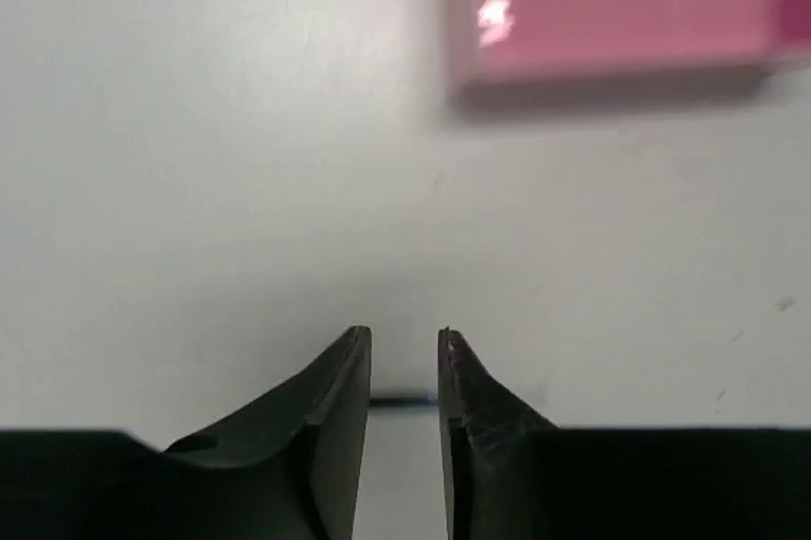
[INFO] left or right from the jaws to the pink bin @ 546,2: right
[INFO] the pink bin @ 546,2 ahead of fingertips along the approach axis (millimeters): 166
